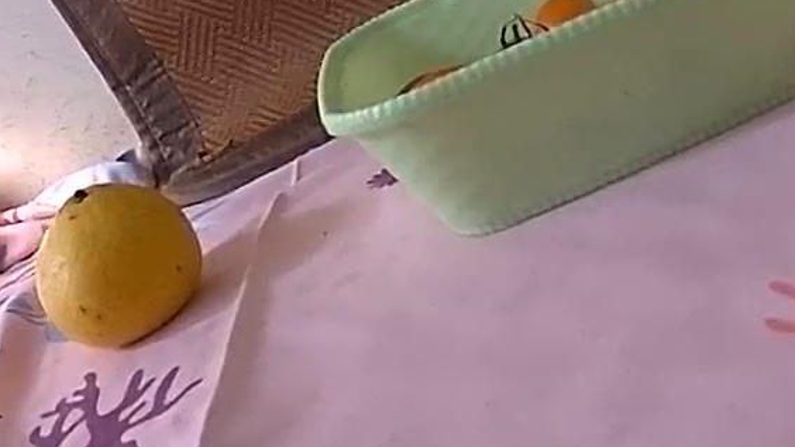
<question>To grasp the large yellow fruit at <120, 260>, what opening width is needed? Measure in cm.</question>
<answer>It measures about 6.2 centimetres.</answer>
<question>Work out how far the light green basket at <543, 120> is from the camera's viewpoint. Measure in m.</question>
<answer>0.296 metres or so.</answer>
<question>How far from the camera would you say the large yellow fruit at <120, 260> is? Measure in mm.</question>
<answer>Roughly 361 millimetres from the viewpoint.</answer>
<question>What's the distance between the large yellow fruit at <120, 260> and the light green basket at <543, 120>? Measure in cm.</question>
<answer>It's about 16.0 centimetres.</answer>
